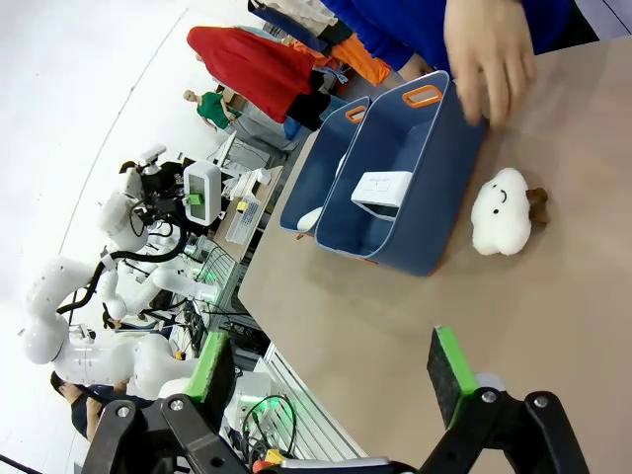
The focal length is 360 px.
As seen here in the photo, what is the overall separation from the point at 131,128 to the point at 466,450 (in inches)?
166.87

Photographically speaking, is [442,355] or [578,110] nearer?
[442,355]

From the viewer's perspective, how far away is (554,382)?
0.861ft

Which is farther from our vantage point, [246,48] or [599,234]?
[246,48]

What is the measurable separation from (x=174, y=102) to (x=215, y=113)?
769mm

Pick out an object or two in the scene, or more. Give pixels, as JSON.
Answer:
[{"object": "basket", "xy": [434, 212]}]

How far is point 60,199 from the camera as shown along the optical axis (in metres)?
3.116

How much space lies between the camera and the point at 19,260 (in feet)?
9.382

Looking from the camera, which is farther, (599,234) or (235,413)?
(235,413)

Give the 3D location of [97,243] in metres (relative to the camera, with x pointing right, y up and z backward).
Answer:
(-2.222, 0.050, -3.315)

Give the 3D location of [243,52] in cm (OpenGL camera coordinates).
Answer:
(-46.3, 134.9, -221.4)

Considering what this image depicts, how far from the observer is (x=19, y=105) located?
2.818m

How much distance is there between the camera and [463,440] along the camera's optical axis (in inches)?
3.01

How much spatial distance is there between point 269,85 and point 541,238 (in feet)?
7.510

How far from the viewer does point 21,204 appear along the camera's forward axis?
9.472 feet

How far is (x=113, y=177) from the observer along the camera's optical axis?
3.424 meters

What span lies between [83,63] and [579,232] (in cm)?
460.6

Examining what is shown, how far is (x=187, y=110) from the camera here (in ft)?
12.575
